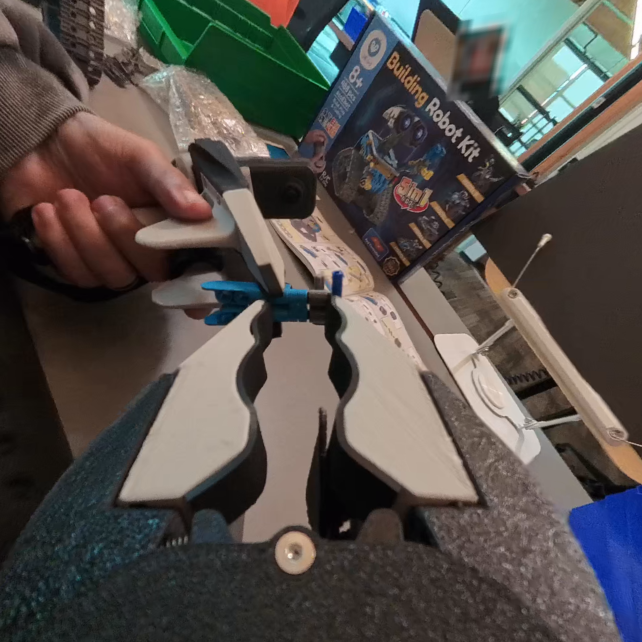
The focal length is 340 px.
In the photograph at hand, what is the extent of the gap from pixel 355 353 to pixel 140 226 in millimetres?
154

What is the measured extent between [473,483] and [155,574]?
57mm

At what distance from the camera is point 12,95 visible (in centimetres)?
18.5

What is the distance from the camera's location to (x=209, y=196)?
19.1 centimetres

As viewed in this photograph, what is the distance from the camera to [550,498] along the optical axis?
510 millimetres

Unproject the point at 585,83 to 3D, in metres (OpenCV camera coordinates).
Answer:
(2.565, -2.310, 3.627)

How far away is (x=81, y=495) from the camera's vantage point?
0.059 metres

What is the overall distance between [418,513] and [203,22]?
0.782m

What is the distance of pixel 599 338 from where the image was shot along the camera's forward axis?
1.395 ft

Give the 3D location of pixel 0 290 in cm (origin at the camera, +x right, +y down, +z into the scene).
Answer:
(-18.9, -1.8, 18.6)

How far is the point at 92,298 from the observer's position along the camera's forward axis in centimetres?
23.3

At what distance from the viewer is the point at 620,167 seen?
465 mm

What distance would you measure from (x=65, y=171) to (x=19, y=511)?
0.594 ft

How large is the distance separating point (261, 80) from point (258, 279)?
1.697ft

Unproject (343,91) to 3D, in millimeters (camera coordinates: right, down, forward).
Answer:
(32, -369, 569)

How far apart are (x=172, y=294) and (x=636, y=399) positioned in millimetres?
493

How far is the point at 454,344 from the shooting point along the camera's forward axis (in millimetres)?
598

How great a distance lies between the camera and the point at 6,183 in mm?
187
